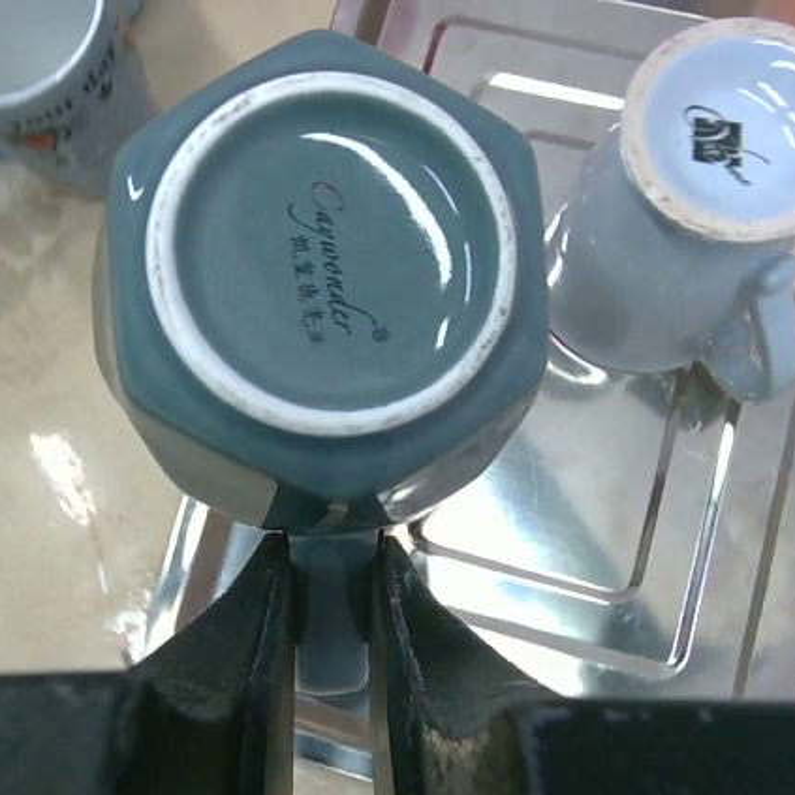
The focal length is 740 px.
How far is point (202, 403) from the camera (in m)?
0.09
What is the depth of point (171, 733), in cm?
4.3
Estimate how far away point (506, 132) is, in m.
0.10
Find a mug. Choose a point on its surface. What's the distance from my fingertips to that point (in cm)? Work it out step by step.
Where the fingertips would meet: pixel (335, 551), depth ≈ 14.9 cm
Mug: pixel (320, 301), depth ≈ 9.6 cm
Forward = object depth − fingertip depth = 9.6 − 14.9 = -5.3 cm
Right of the fingertips ≈ -0.1 cm
Down from the fingertips ≈ -3.9 cm
Straight-line distance = √(forward² + right² + down²) = √((-5.3)² + (-0.1)² + (-3.9)²) = 6.6 cm
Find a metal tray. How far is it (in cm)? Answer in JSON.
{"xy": [668, 540], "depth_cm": 27.6}
